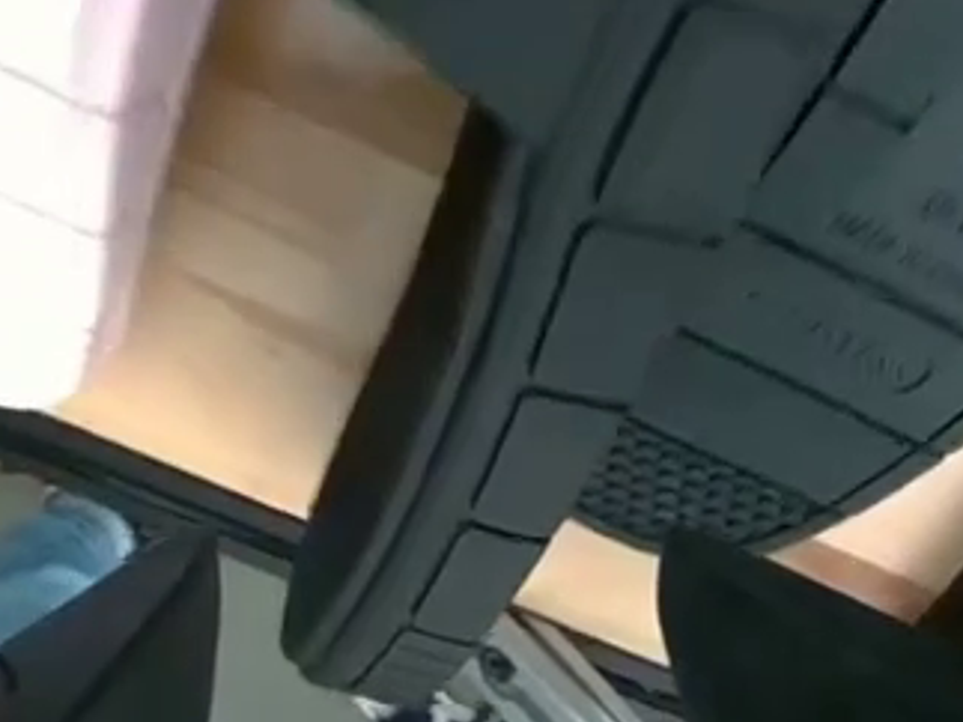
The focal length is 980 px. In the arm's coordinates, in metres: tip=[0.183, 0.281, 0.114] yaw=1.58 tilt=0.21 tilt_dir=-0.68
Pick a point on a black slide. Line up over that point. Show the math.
Black slide: at (898, 105)
Going straight down, the gripper lands at: (479, 437)
Offset right in the picture ≈ 0.055 m
Offset up in the picture ≈ 0.039 m
Picture right, in the arm's axes = (cos(yaw), sin(yaw)) = (cos(1.58), sin(1.58)) = (-0.009, 1.000)
Picture up, in the arm's axes = (-sin(yaw), cos(yaw)) = (-1.000, -0.009)
Move = offset right × picture right + offset up × picture up = 0.055 × (-0.009, 1.000) + 0.039 × (-1.000, -0.009) = (-0.039, 0.055) m
Goal = tip + move = (0.183, 0.281) + (-0.039, 0.055) = (0.144, 0.336) m
Length of the move = √((-0.039)² + 0.055²) = 0.067 m
Lined up already (within 0.02 m)? 0.067 ≥ 0.02, so no
